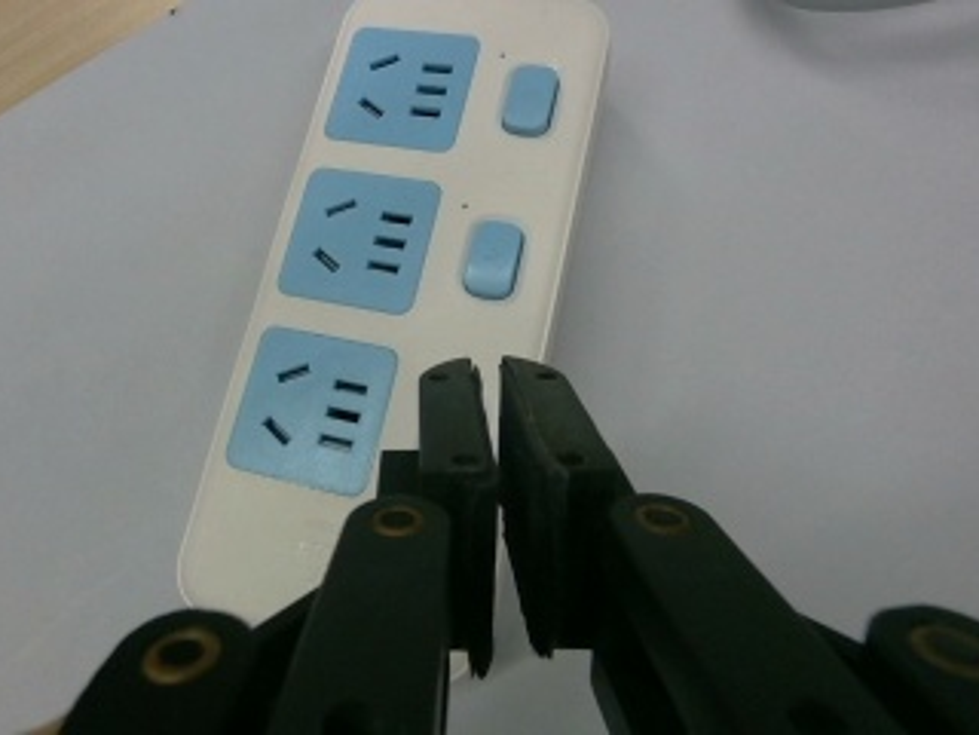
Q: Tell me the distance between the camera and the white power strip. Report lengths in cm. Format: JSON
A: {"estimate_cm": 15.4}
Q: Tell me the distance between the camera and the blue switch at (494, 237). Report lengths in cm. Format: JSON
A: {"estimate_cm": 15.2}
Q: What's the blue switch at (494, 237)'s width (cm)? Format: JSON
A: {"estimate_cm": 1.1}
Q: Could you tell me how long the blue switch at (494, 237) is in the real world (cm)? Format: JSON
A: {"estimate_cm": 1.9}
Q: Estimate, in the real 3D scene, the distance from the white power strip at (414, 271) to the blue switch at (494, 237). Report lengths in cm. Format: JSON
A: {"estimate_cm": 2.0}
